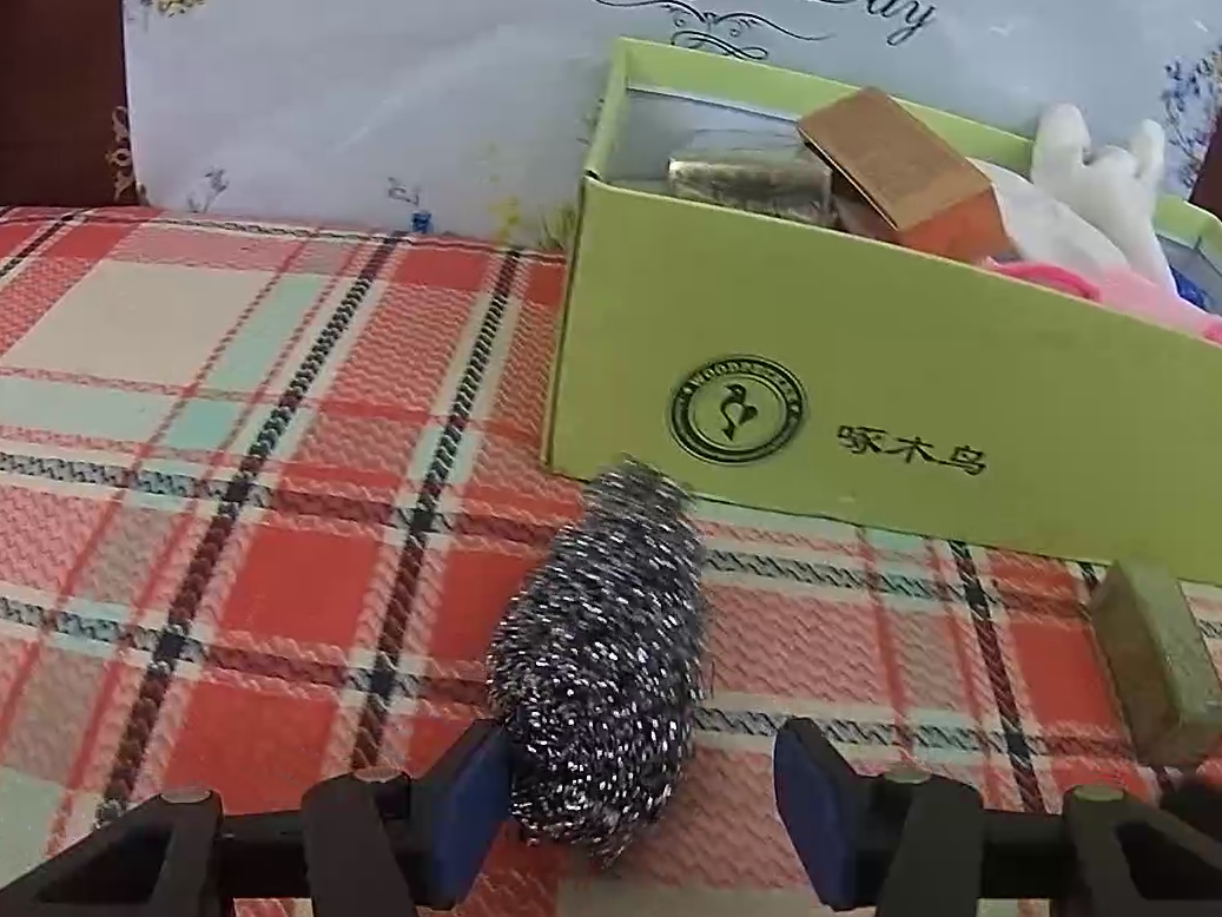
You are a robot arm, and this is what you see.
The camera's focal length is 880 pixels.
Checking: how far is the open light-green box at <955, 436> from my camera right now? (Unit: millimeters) Close to 227 mm.
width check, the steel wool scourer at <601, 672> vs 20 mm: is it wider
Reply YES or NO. YES
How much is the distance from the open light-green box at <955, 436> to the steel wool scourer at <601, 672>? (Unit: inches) Best guess: 5 in.
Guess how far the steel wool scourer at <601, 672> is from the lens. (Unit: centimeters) 14 cm from the camera.
